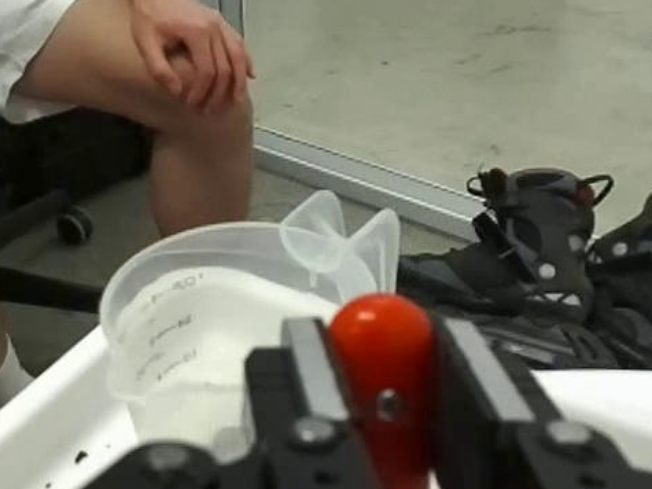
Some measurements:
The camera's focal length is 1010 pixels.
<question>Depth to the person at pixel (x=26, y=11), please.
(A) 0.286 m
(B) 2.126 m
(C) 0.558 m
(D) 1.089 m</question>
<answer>(D)</answer>
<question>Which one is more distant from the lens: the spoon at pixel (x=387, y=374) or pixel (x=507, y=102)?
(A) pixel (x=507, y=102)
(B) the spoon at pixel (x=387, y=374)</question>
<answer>(A)</answer>
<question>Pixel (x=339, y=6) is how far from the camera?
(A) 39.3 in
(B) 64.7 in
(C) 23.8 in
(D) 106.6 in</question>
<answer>(D)</answer>
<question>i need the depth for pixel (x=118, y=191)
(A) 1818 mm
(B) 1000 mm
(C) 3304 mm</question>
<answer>(A)</answer>
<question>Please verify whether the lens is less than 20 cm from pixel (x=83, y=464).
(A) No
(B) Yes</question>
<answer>(A)</answer>
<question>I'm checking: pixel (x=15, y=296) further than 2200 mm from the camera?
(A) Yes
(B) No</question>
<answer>(B)</answer>
